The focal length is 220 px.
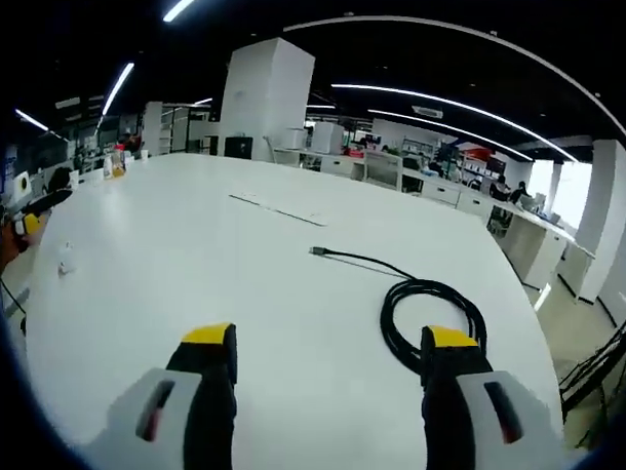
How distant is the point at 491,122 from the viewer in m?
3.418

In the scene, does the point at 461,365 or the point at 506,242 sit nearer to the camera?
the point at 461,365

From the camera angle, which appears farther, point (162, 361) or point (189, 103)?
point (189, 103)

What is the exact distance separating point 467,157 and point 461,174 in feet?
1.681

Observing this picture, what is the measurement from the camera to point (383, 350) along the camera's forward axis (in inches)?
6.89

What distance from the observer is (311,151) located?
8.346 ft

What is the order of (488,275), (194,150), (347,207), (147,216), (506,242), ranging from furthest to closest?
1. (194,150)
2. (506,242)
3. (347,207)
4. (147,216)
5. (488,275)

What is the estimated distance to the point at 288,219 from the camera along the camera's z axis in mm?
449

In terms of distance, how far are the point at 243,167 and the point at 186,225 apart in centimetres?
73.8

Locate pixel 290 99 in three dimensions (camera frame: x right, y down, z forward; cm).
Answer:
(-38.5, -216.6, 296.0)

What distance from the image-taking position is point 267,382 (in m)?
0.137

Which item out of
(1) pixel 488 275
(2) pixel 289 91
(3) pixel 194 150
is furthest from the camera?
(3) pixel 194 150

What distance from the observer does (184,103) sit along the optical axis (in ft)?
15.734

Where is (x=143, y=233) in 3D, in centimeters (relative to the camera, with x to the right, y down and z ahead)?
(-31.5, -0.3, 30.9)

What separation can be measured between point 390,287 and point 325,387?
0.167m

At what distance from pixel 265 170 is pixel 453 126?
17.682 feet

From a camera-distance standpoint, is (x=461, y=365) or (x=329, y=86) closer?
(x=461, y=365)

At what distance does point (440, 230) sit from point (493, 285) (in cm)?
25.5

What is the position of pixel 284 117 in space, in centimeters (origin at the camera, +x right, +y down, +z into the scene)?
(-46.6, -183.6, 302.3)

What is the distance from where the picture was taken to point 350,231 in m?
0.425

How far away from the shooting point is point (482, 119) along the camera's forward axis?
351.6 cm

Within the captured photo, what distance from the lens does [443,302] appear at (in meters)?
0.243

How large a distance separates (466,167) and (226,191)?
19.020 ft
